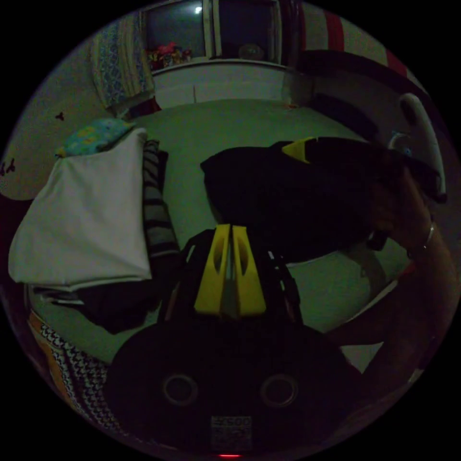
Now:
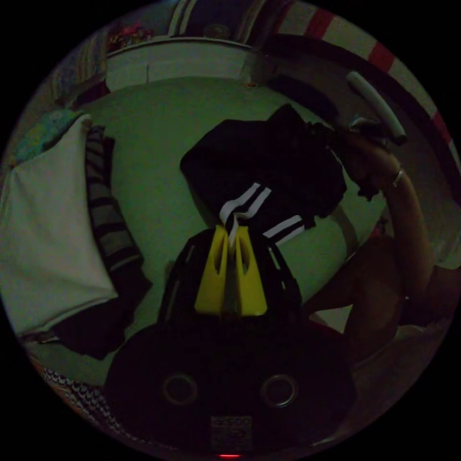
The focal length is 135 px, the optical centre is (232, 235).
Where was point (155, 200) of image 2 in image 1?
[200, 209]
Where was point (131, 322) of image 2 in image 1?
[155, 309]
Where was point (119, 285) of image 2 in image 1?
[154, 270]
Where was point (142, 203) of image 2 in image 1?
[188, 210]
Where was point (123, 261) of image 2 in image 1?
[163, 252]
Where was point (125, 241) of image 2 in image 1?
[169, 237]
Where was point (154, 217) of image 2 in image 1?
[197, 222]
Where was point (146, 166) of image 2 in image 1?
[194, 178]
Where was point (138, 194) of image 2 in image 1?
[185, 201]
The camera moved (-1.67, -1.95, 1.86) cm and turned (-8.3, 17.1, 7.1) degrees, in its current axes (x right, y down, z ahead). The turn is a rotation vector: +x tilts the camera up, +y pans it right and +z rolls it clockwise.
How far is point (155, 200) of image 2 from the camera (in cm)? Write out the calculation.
In image 1: (200, 209)
Lens distortion: too large to triangulate
Depth by eye ≈ 26.4 cm
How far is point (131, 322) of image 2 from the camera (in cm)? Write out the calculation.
In image 1: (155, 309)
Lens distortion: too large to triangulate
Depth by eye ≈ 19.0 cm
